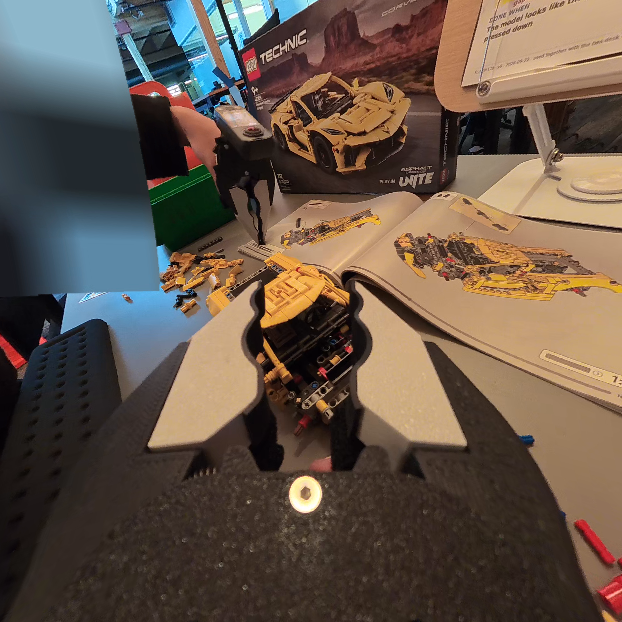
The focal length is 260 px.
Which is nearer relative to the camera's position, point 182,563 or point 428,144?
point 182,563

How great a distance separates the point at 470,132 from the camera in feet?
6.691

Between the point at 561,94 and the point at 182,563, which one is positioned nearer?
the point at 182,563

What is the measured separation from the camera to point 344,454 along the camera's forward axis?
178 millimetres

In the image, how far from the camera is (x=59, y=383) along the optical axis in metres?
0.311

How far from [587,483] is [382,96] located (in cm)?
47.2

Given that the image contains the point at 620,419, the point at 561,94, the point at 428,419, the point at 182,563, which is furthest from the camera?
the point at 561,94

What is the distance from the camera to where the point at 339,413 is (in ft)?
0.629

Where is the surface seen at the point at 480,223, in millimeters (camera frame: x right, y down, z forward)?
(195, -99, 304)

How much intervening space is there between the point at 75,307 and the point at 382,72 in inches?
26.56

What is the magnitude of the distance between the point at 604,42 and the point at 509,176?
0.196 m

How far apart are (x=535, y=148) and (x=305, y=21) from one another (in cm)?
176.5

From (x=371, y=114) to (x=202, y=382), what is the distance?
18.90 inches

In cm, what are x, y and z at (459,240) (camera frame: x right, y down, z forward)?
(16.3, -7.6, 29.1)

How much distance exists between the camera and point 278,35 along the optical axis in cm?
43.2

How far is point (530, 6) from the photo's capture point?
9.24 inches

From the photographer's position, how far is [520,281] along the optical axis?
24.7 centimetres

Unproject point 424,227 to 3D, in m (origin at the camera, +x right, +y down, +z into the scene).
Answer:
(0.131, -0.096, 0.306)

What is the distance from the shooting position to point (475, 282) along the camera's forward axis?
0.257m

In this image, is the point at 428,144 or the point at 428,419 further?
the point at 428,144

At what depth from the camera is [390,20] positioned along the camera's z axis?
0.331 metres

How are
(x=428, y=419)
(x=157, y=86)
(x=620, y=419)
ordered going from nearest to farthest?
(x=428, y=419), (x=620, y=419), (x=157, y=86)

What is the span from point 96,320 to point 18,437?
20.3 cm
